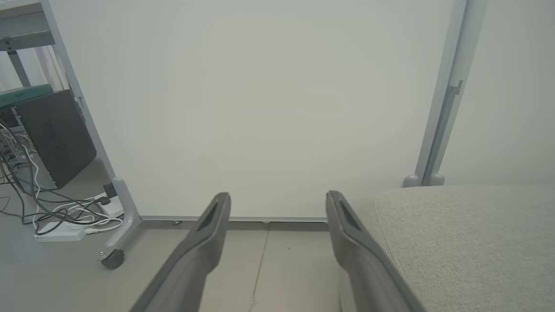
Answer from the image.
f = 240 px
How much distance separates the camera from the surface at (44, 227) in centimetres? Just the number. 89.6
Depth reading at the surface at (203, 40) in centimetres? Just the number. 59.6
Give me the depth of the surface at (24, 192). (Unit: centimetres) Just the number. 113.3
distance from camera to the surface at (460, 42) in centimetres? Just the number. 56.3
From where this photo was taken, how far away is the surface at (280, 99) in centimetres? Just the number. 64.2
